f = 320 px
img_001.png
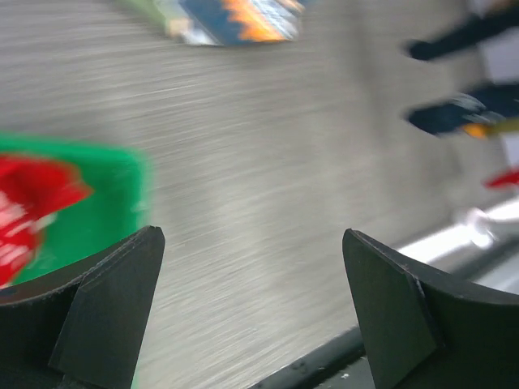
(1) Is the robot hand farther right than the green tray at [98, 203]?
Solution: yes
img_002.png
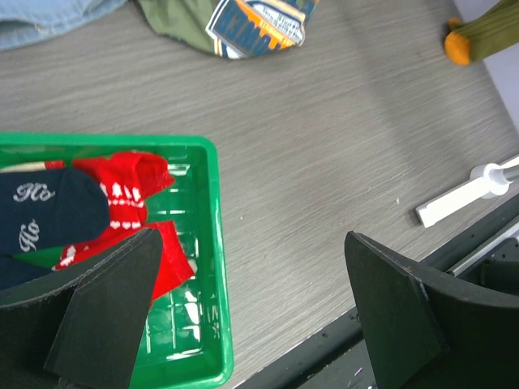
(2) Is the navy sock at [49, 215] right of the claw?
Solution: no
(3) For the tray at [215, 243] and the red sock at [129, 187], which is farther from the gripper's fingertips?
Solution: the red sock
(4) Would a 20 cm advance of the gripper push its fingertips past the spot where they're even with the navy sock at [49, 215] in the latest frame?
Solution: yes
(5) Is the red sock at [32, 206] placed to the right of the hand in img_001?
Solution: no
